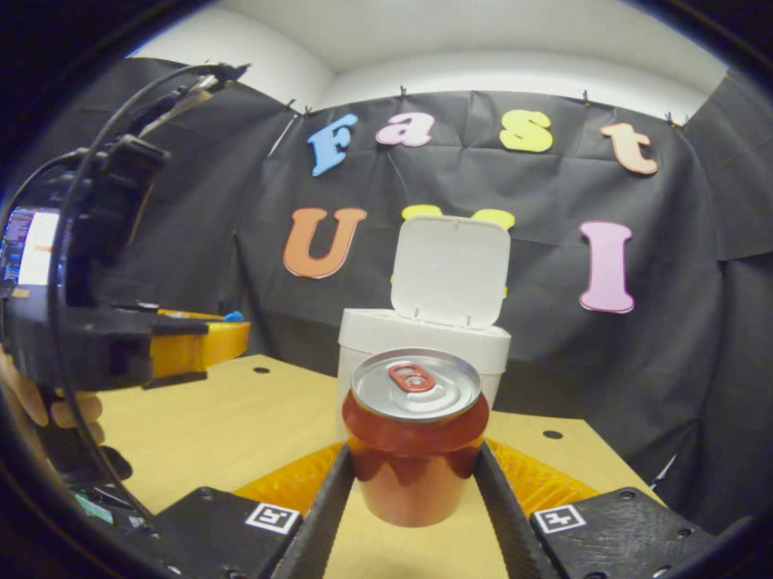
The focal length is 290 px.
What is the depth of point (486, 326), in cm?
46.8
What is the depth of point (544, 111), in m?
0.751
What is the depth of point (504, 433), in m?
0.637
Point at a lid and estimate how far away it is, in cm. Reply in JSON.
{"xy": [450, 264], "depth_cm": 47.4}
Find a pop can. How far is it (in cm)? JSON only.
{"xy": [414, 413], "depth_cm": 10.0}
